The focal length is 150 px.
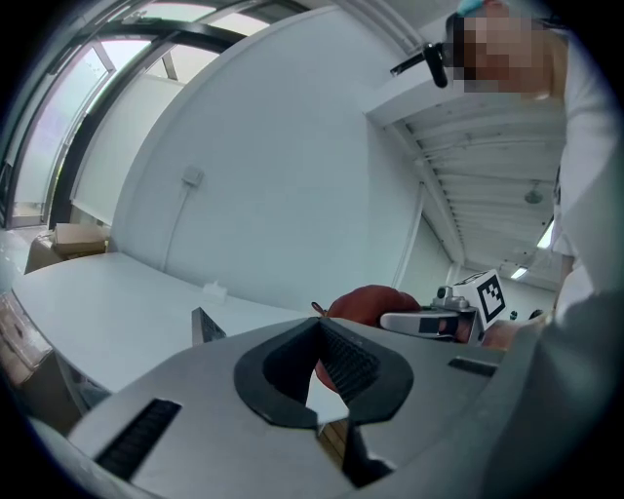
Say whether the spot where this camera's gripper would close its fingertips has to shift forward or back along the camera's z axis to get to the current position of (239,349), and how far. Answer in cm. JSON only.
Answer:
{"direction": "back", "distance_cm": 4.8}

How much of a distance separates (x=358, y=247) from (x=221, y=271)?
94.5 centimetres

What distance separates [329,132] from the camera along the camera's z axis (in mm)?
845

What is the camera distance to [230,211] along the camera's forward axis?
26.49 inches

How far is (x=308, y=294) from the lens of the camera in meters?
0.97

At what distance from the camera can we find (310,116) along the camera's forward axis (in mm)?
764

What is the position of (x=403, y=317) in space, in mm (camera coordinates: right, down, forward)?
(112, 86, 159)

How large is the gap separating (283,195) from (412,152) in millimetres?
1423

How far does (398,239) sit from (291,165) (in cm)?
126.5

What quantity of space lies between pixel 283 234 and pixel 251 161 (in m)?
0.44

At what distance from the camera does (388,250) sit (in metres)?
1.36

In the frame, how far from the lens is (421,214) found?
2.03 meters

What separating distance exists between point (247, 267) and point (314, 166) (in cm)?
72.2

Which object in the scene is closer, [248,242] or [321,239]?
[248,242]

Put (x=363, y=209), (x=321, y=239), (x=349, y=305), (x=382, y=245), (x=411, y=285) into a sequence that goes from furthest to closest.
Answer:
1. (x=411, y=285)
2. (x=382, y=245)
3. (x=363, y=209)
4. (x=321, y=239)
5. (x=349, y=305)

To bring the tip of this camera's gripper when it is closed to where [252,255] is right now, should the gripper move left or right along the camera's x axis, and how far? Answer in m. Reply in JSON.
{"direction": "left", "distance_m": 0.340}

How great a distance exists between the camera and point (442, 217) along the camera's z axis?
2081 millimetres

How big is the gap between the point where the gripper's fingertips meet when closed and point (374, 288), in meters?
0.10

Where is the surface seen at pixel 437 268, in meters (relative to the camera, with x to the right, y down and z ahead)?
(2.851, 0.455, 2.808)

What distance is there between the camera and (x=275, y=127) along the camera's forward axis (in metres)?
0.69

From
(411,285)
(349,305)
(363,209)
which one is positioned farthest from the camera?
(411,285)

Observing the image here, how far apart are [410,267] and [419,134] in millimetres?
1782

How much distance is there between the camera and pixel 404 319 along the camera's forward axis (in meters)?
0.16

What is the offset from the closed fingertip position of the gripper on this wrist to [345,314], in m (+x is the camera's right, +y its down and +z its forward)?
(0.034, 0.033, 0.072)

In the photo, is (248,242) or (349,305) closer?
(349,305)

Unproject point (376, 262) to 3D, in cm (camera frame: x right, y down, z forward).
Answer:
(57.7, 12.7, 128.5)

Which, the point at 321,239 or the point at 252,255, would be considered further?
the point at 321,239
